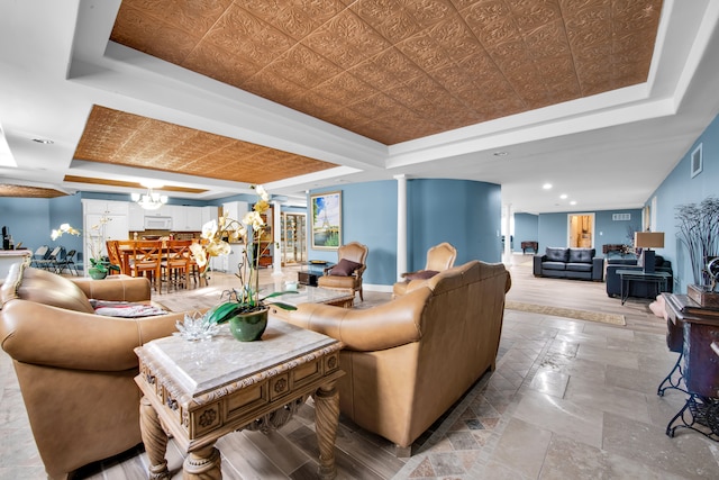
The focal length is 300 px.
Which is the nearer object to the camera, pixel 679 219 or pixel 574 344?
pixel 574 344

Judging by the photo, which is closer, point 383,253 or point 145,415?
point 145,415

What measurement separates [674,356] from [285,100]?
4.67 m

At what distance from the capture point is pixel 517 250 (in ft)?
54.6

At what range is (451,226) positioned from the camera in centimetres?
623

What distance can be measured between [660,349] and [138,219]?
11323 millimetres

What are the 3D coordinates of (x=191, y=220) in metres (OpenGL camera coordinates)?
(-5.64, 0.64, -9.98)

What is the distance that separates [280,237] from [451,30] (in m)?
8.41

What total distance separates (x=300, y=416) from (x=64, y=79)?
9.78 feet

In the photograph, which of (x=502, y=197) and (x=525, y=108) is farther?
(x=502, y=197)

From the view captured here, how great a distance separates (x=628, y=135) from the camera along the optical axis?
3.44 m

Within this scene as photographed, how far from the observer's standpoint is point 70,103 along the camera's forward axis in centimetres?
263

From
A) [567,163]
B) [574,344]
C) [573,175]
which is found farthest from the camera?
[573,175]

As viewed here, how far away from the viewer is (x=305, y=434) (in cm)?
181

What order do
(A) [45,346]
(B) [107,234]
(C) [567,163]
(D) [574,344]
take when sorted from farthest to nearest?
(B) [107,234], (C) [567,163], (D) [574,344], (A) [45,346]

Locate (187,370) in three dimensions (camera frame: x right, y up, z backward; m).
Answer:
(-0.61, -0.46, -1.04)

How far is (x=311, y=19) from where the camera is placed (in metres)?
1.99

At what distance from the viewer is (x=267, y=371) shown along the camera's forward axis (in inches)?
43.2

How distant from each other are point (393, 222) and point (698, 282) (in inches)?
172

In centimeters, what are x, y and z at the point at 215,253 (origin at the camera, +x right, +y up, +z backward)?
(-65, -6, -133)

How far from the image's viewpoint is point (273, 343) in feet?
4.31

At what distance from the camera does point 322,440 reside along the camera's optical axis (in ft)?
4.59

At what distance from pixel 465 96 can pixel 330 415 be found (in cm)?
314
